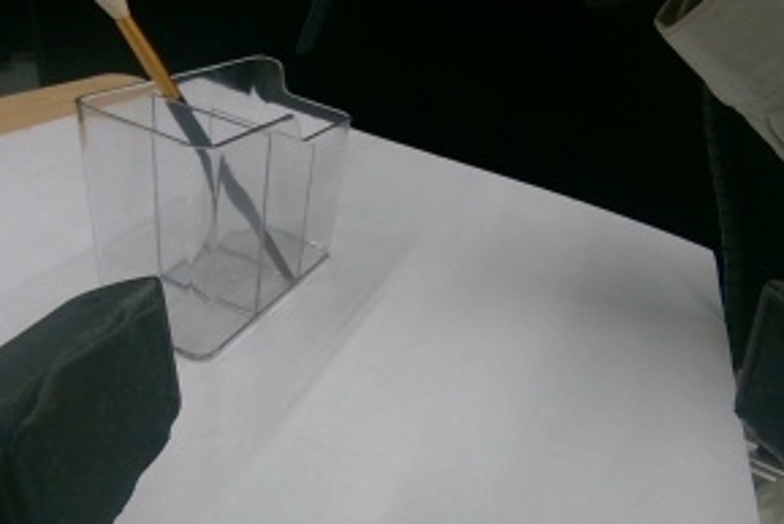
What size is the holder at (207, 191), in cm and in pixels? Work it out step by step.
True size ≈ 12.9 cm
Edge pixels: (206, 67), (239, 331)
Size in pixels = √((239 - 206)² + (331 - 67)²) = 266 px
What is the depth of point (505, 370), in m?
0.31
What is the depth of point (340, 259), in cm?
36.6
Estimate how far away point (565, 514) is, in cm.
24.2
